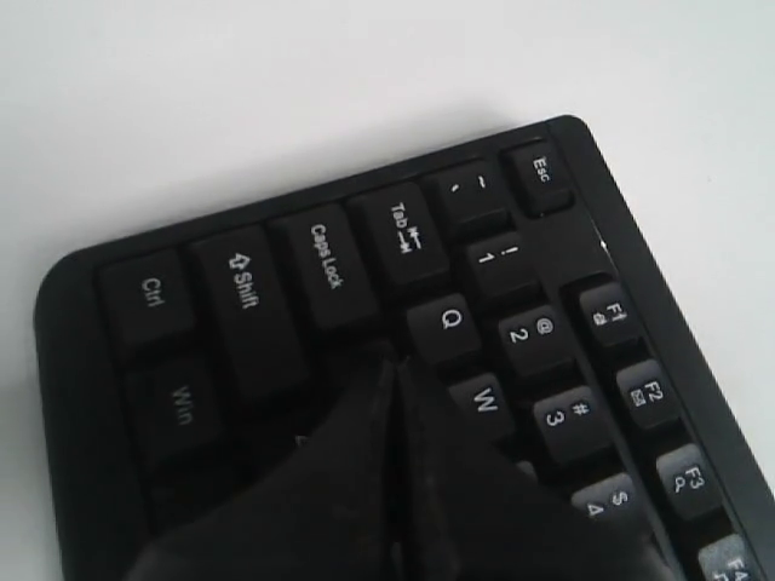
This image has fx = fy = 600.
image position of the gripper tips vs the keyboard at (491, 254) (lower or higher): lower
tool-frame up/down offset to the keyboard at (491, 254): up by 2.8 cm
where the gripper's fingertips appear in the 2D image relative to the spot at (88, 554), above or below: above
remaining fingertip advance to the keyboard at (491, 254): 2.9 cm
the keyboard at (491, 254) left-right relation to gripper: right
